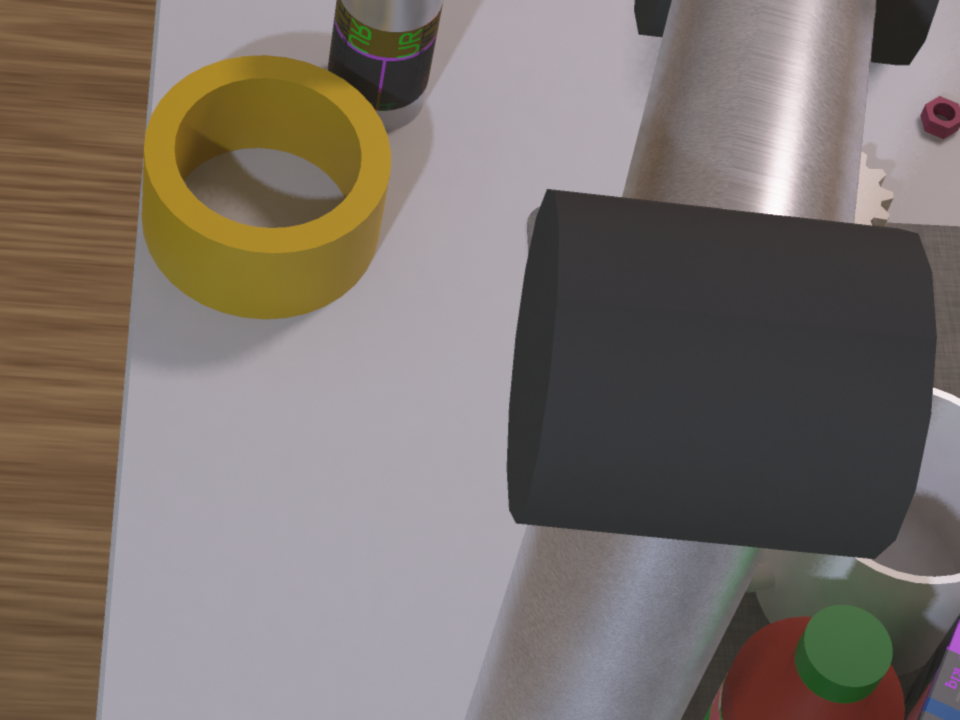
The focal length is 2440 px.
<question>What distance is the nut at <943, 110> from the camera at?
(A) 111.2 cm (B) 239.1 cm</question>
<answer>A</answer>
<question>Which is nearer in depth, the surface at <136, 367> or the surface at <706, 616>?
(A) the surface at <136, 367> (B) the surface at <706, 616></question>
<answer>B</answer>
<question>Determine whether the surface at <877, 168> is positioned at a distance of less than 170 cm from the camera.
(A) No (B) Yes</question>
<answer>B</answer>
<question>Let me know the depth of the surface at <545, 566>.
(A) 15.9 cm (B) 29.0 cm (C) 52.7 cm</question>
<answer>C</answer>
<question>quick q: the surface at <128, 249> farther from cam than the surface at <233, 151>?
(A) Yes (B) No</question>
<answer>A</answer>
